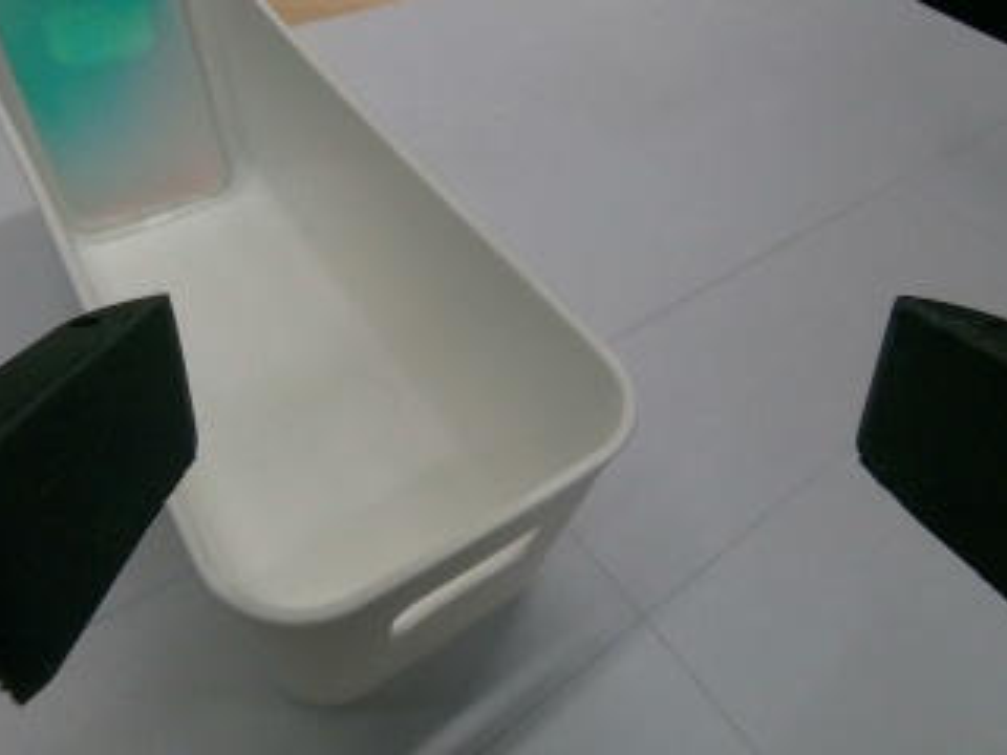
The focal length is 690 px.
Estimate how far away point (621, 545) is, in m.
0.232
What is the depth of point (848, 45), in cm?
49.4
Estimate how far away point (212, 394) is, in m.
0.249
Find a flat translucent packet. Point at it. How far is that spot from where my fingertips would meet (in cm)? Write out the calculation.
Where the fingertips would meet: pixel (511, 348), depth ~ 10.8 cm
Flat translucent packet: pixel (105, 95), depth ~ 28.7 cm
Forward = object depth - fingertip depth = 28.7 - 10.8 = 17.9 cm
Right of the fingertips ~ -16.4 cm
Down from the fingertips ~ -11.5 cm
Straight-line distance = sqrt(forward**2 + right**2 + down**2) = sqrt(17.9**2 + (-16.4)**2 + (-11.5)**2) = 26.9 cm
